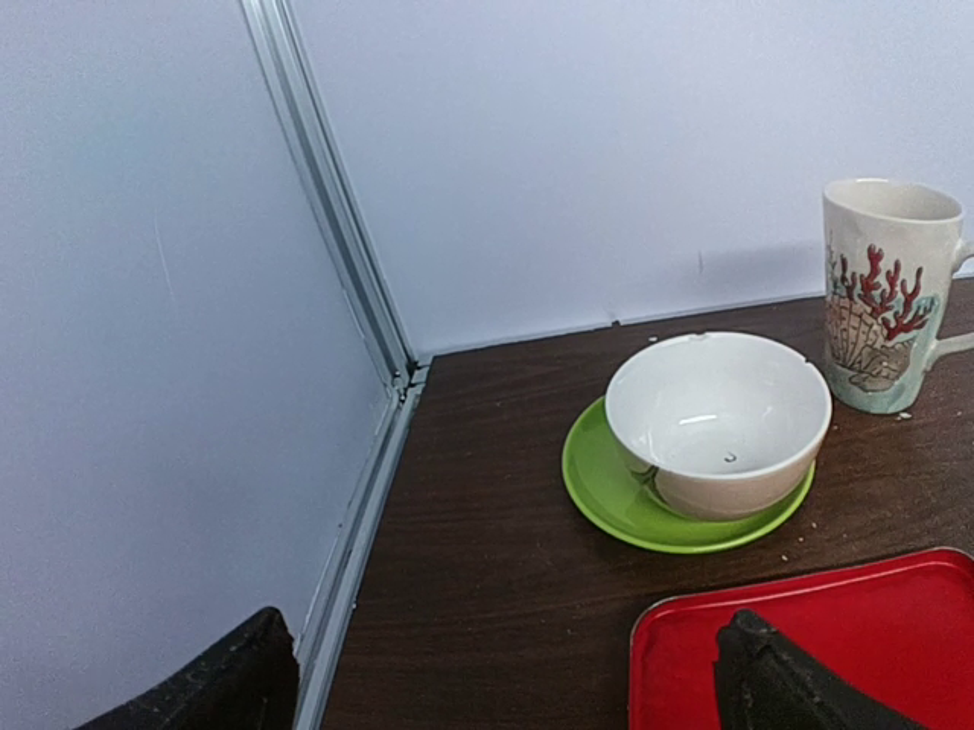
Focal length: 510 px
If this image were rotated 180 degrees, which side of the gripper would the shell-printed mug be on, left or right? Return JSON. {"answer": "left"}
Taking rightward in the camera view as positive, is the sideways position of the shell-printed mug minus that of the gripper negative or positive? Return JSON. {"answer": "positive"}
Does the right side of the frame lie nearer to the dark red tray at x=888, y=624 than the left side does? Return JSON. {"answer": "yes"}
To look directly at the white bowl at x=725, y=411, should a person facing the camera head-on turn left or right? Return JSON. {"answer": "left"}
